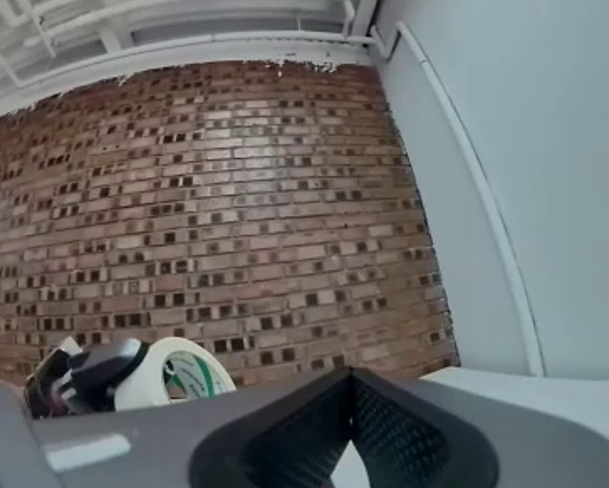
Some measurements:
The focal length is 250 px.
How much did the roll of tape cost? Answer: Can't tell from the photo
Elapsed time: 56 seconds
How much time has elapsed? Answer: 56 seconds have elapsed.
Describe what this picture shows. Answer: A wrist or gripper camera view shows dark gripper fingers in front of a brown brick wall, with a roll of tape and some dark items at the lower left, a pale wall with a pipe on the right, and white pipes overhead.
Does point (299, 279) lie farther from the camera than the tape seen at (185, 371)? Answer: Yep
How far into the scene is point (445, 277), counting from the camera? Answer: 95.7 cm
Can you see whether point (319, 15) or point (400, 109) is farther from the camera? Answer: Point (319, 15)
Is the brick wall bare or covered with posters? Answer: Bare
